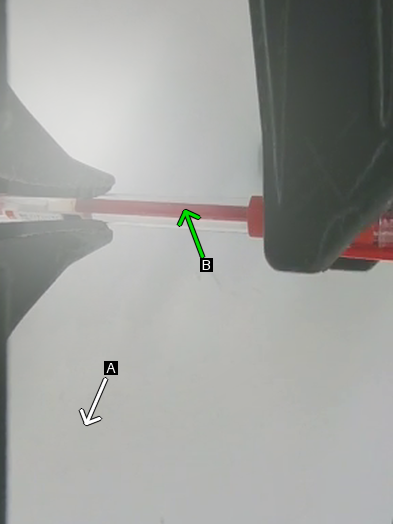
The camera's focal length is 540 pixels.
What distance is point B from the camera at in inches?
5.1
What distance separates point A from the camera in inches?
14.3
